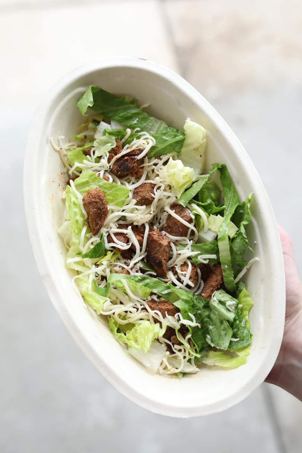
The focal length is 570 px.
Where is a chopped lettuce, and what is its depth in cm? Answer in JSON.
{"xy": [133, 119], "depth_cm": 38.9}
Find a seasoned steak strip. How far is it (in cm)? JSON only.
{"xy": [95, 209], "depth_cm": 35.9}
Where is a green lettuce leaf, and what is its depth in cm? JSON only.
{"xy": [225, 225], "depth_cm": 36.0}
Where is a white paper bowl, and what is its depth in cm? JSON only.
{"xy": [54, 251], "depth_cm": 35.3}
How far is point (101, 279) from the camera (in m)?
0.367
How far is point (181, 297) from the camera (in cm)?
35.6
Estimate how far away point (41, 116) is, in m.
0.362
